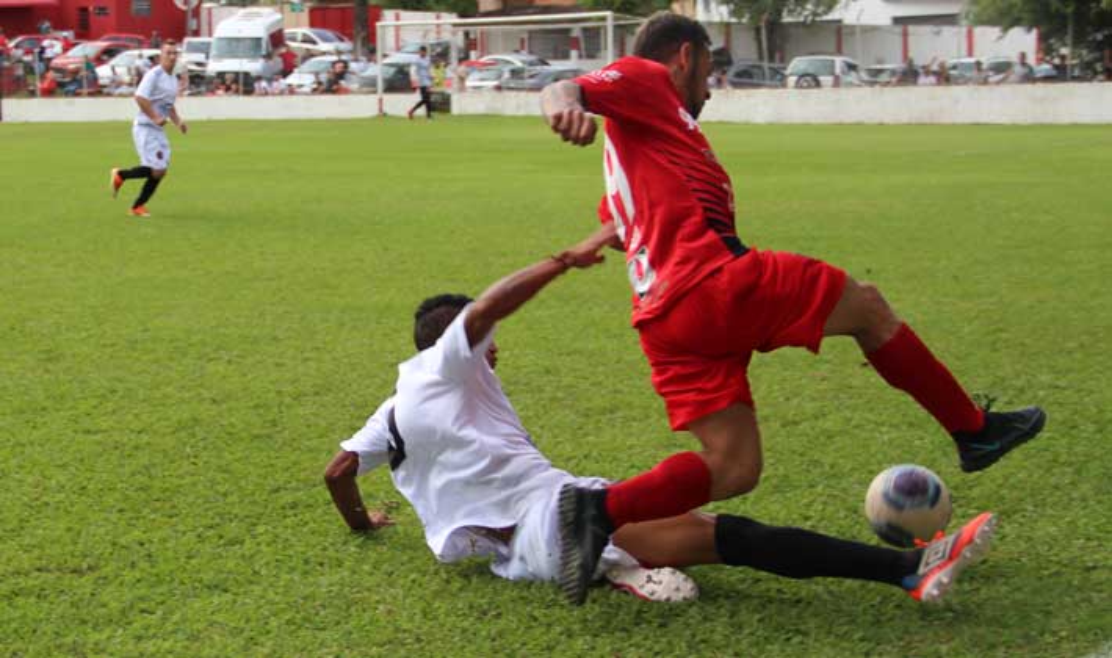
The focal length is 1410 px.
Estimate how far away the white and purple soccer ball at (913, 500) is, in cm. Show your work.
Edges: (863, 505), (952, 504)
Real size ≈ 27.2 cm
Size in the image = √((952 - 863)² + (505 - 504)²) = 89 px
Distance = focal length · real size / size in the image = 1410 · 27.2 / 89 = 430.9 cm
